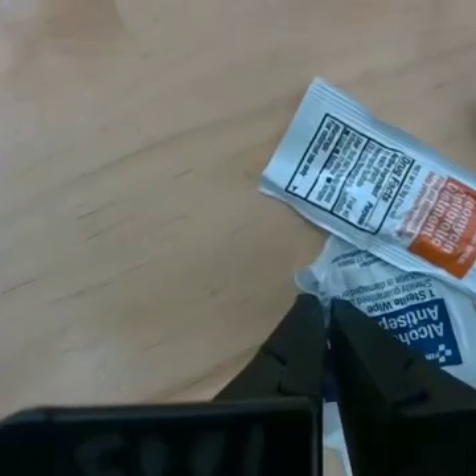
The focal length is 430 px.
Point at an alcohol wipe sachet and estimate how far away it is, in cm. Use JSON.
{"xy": [414, 317], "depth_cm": 10.5}
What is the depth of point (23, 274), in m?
0.108
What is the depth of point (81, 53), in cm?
9.8
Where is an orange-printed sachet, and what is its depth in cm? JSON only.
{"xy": [385, 195], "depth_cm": 10.2}
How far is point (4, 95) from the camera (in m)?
0.099
